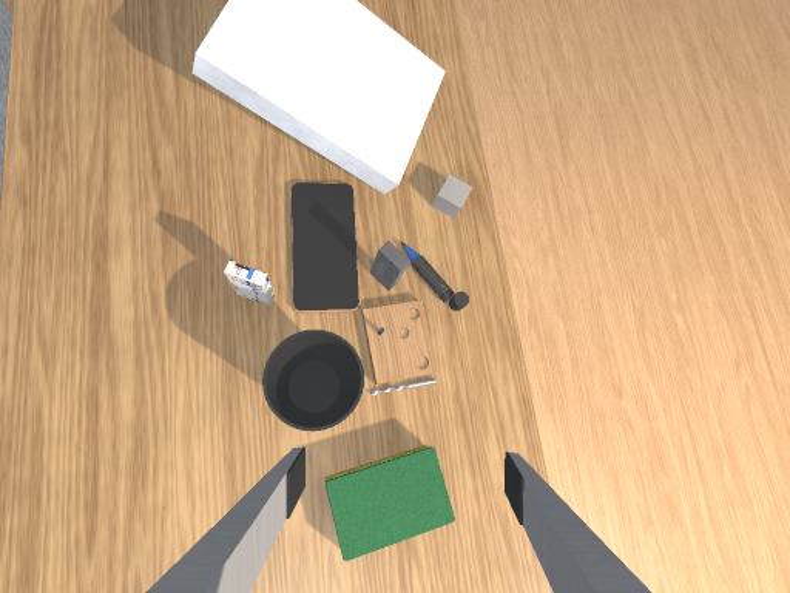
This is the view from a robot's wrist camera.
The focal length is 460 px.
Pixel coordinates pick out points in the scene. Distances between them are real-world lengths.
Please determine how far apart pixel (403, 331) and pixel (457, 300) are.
3 inches
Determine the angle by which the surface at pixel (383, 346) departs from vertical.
90°
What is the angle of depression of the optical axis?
73°
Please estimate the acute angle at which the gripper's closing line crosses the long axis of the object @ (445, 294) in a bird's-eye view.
48°
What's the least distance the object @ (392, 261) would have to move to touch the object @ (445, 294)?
1 inch
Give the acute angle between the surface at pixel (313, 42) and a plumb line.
70°
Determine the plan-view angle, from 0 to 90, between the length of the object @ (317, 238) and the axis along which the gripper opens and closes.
85°
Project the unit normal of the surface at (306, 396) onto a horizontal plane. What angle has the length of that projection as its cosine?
90°
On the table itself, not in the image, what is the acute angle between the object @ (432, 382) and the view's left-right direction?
11°
